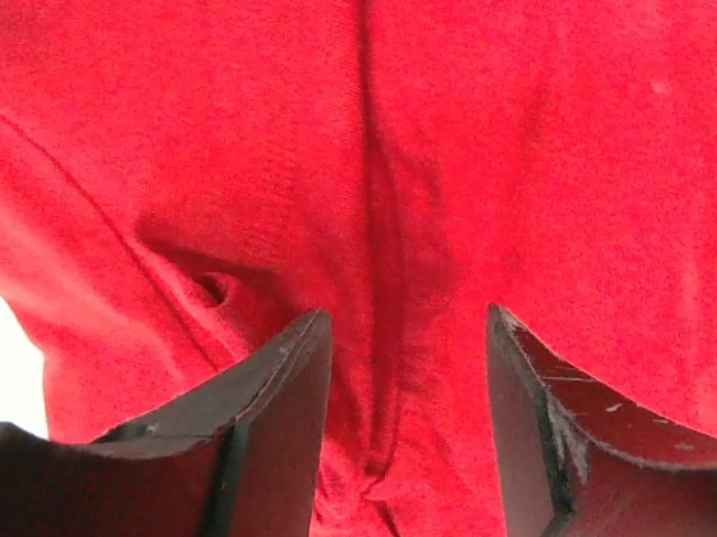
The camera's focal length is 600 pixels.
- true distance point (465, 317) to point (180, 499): 126 millimetres
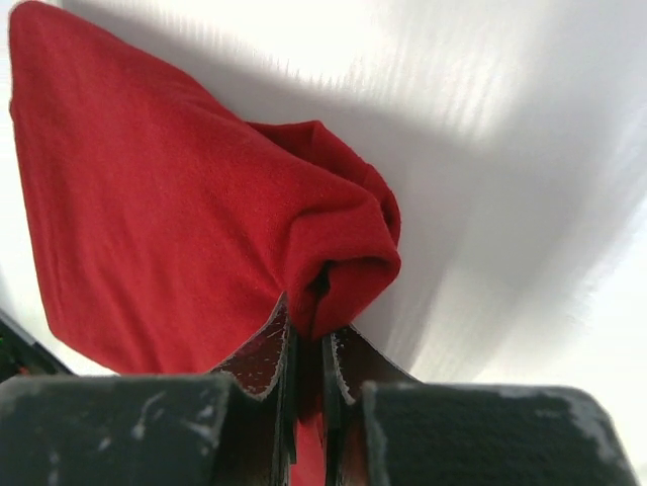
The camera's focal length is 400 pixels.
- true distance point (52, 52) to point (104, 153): 55 millimetres
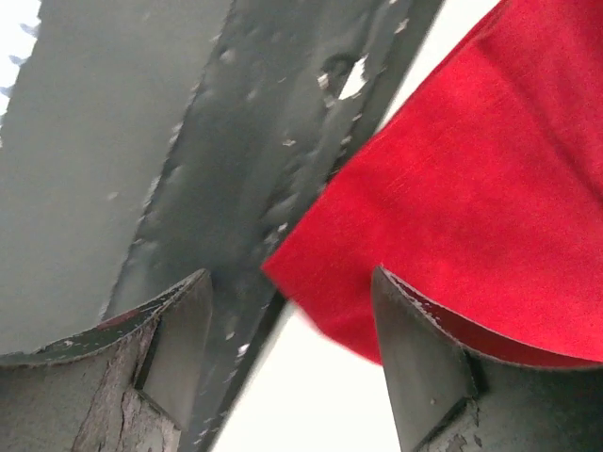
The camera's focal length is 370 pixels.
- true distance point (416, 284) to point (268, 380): 82 millimetres
